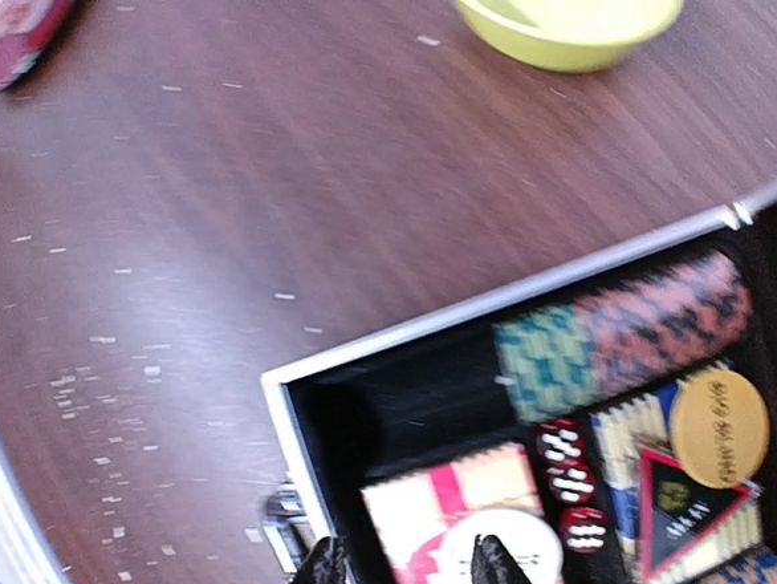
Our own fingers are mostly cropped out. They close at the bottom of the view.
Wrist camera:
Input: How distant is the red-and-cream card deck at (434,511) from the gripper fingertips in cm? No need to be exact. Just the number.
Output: 8
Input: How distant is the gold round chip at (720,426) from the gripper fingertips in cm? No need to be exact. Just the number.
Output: 13
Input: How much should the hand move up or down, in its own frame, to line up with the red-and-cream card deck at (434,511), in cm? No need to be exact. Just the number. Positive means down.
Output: 5
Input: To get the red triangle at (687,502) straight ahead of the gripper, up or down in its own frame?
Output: down
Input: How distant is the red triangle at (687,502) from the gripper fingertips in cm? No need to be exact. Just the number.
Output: 12
